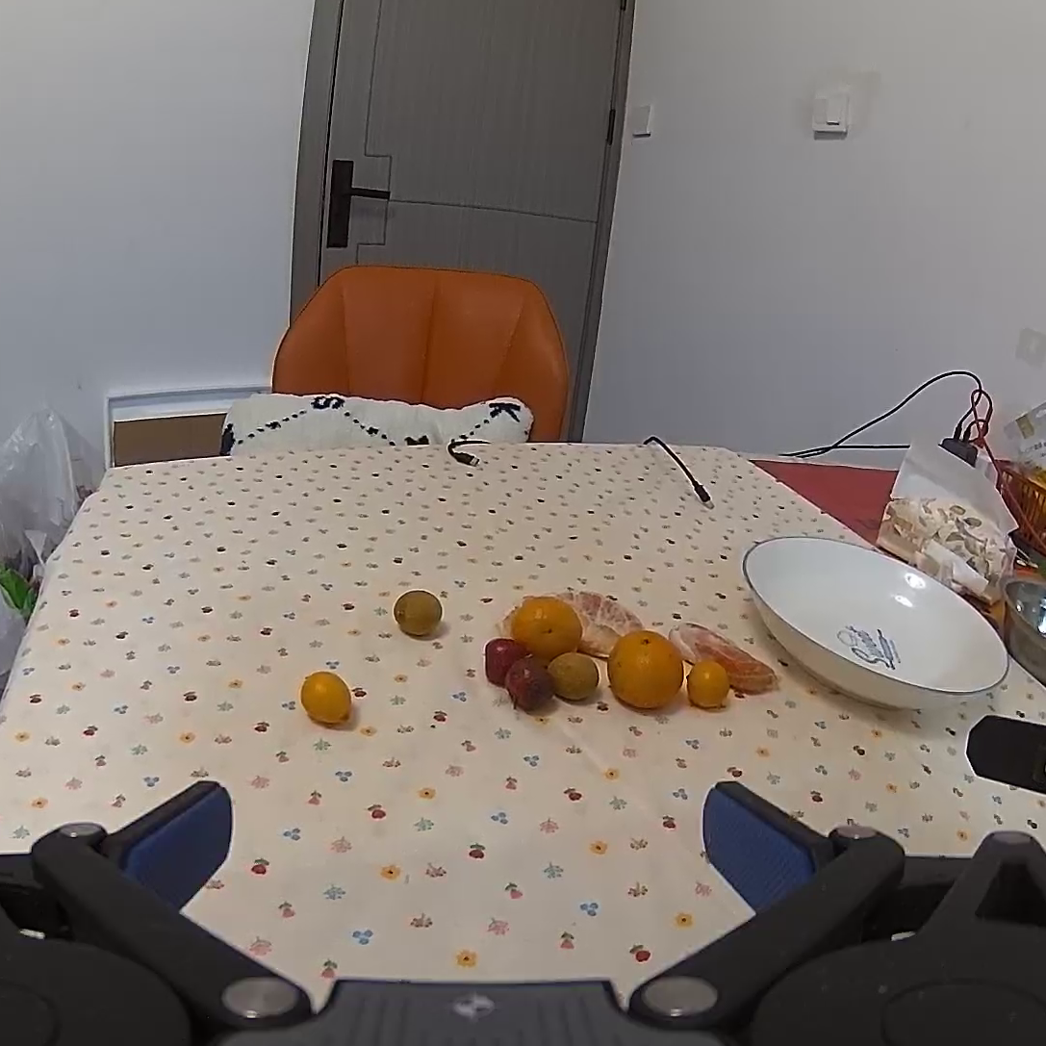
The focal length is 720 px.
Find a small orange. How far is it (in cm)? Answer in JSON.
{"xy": [647, 663], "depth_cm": 37.1}
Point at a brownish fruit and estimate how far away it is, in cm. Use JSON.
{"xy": [502, 654], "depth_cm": 38.5}
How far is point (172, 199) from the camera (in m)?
1.453
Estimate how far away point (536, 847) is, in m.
0.294
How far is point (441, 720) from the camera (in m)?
0.362
